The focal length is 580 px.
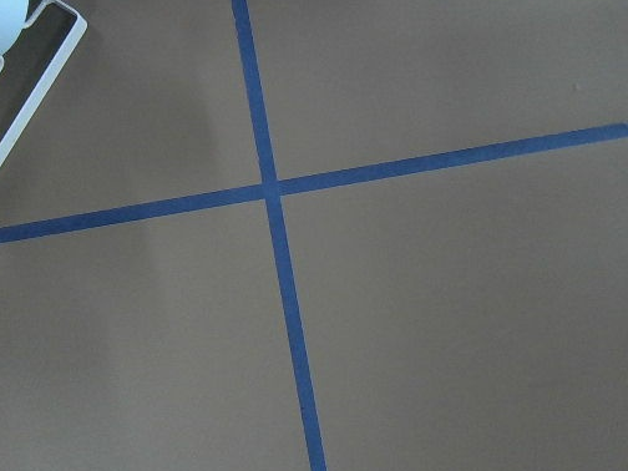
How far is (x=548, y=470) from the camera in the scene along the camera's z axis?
14.90 inches

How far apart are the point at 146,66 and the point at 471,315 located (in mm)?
263

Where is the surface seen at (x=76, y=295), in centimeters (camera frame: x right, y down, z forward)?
(-15.1, 3.8, 36.3)

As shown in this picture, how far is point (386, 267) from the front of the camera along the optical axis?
0.374 metres

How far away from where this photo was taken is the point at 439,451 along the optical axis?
375 millimetres

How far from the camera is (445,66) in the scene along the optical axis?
1.240 feet

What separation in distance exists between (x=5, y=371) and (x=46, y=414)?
0.123ft

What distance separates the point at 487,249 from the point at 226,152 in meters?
0.179

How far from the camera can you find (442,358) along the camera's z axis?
1.232ft

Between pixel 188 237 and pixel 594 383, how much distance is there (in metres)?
0.277

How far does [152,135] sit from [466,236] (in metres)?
0.212

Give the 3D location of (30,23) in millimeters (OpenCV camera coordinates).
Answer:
(-177, -133, 353)

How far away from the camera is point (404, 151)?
0.376 metres

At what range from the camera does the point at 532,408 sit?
378mm

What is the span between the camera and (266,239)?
0.370 metres

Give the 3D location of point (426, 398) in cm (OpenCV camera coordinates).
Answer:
(7.2, 10.4, 37.5)

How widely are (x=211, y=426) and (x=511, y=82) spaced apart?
0.293 m

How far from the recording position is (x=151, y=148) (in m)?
0.367
